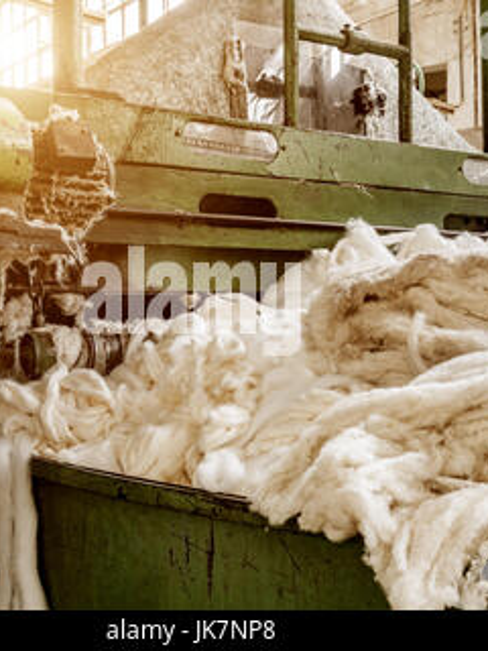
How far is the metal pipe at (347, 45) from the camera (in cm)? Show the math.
Endpoints: (297, 29), (411, 58)
Actual size ≈ 38.5 cm
Apparent size = √((411 − 297)² + (58 − 29)²) = 118 px
Focal length ≈ 720 px
Depth = focal length × actual size ÷ apparent size = 720 × 38.5 ÷ 118 = 234.9 cm
